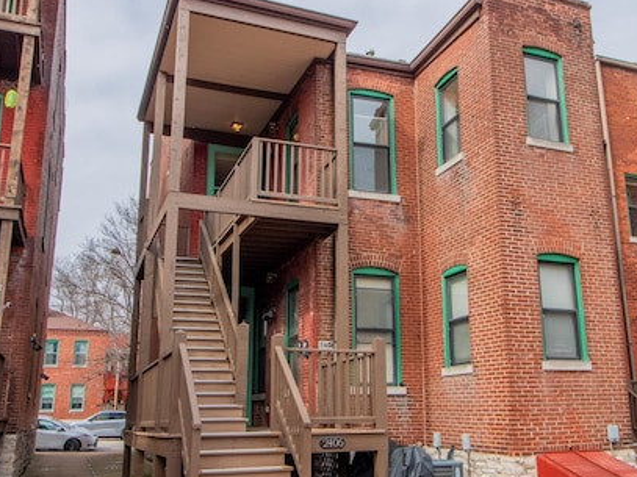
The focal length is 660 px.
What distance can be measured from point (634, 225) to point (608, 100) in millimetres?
2878

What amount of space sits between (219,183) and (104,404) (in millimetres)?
31135

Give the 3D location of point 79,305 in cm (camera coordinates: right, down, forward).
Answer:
(-1592, 451, 4495)

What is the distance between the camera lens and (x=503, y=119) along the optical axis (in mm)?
10629

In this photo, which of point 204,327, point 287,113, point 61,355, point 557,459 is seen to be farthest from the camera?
point 61,355

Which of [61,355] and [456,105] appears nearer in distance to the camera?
[456,105]

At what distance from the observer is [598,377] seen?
10.1m

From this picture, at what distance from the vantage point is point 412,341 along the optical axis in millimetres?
11973

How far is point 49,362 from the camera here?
130ft

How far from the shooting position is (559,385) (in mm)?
9741

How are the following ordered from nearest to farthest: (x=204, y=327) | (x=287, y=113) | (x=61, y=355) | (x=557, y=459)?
1. (x=557, y=459)
2. (x=204, y=327)
3. (x=287, y=113)
4. (x=61, y=355)

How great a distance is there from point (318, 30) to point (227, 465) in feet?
24.2

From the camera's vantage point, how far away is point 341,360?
30.3 feet

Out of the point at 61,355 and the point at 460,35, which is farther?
the point at 61,355

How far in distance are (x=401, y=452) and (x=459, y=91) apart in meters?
6.40

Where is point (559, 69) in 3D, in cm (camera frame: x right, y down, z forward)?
(425, -298, 1151)

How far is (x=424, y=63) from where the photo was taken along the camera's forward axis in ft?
42.8

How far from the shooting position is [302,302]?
1224 cm

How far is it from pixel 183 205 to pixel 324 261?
2.81 meters

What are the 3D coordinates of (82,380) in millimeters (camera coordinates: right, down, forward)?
(-14269, 8642, 40660)

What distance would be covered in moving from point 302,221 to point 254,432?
12.2ft

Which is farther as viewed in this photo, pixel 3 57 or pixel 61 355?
pixel 61 355

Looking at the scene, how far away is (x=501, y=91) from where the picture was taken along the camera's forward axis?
10.8m
